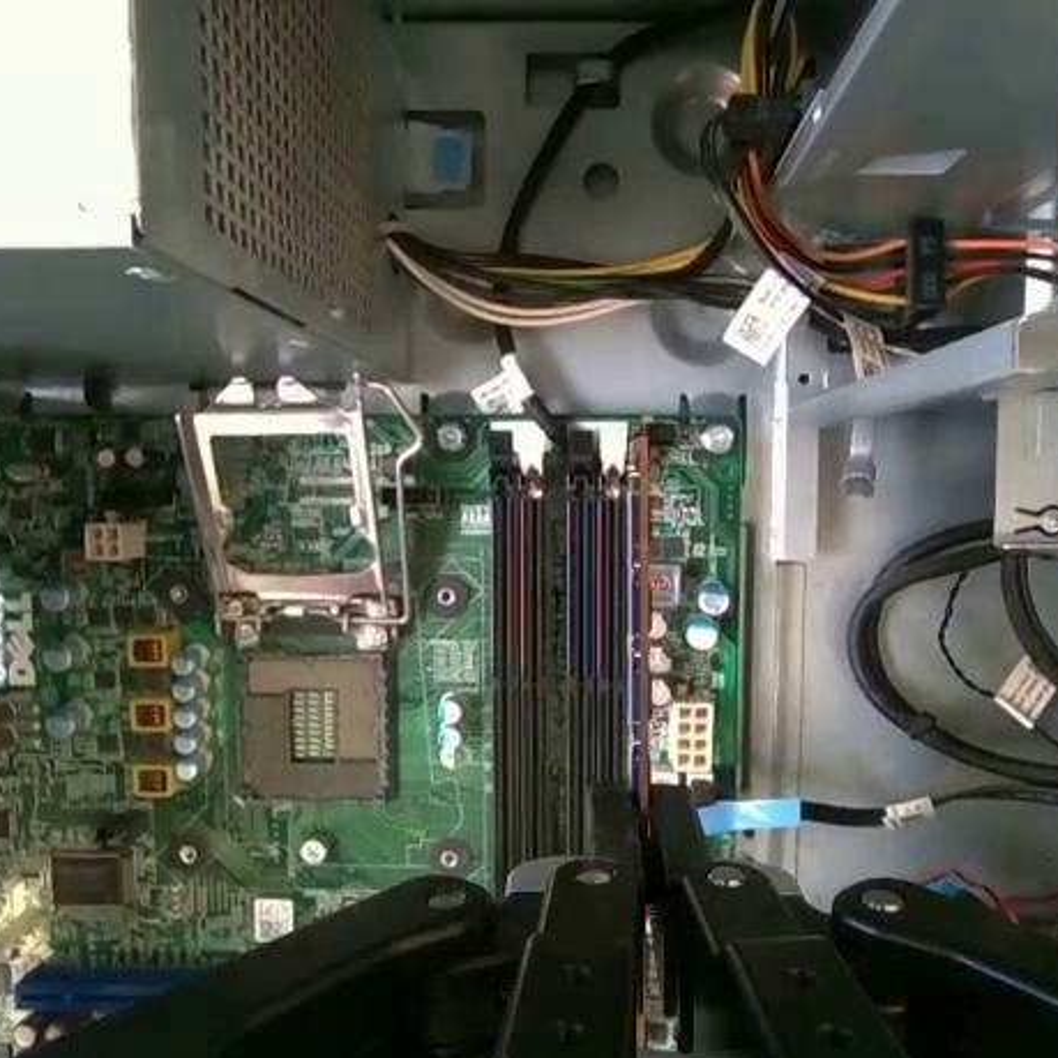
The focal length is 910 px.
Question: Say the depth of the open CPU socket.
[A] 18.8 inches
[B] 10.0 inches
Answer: B

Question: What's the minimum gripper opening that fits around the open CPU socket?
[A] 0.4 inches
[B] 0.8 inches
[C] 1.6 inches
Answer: C

